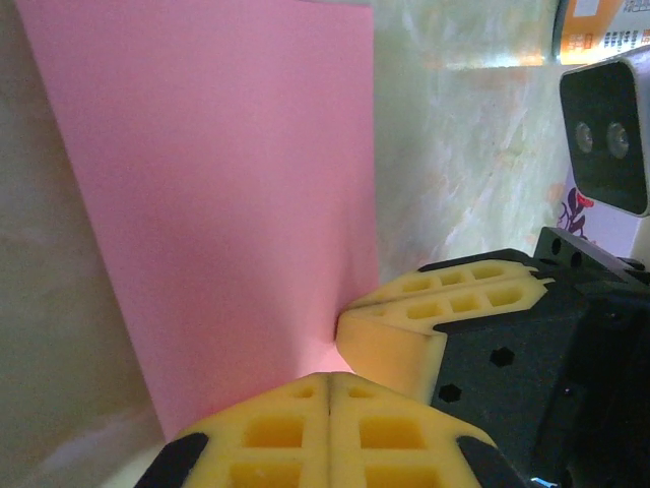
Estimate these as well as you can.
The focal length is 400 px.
For this image, determine the depth of the paper at column 223, row 193. Reply in plain English. 8.7 cm.
For this image, determine the depth of the surface at column 306, row 309. Reply in plain English. 12.0 cm.
For this image, determine the depth of the surface at column 587, row 324. Reply in plain English. 10.3 cm.
For this image, determine the depth of the surface at column 470, row 398. Reply in plain English. 10.8 cm.
For this image, determine the depth of the surface at column 300, row 37. Reply in plain English. 9.5 cm.
For this image, determine the depth of the surface at column 362, row 94. Reply in plain English. 12.0 cm.
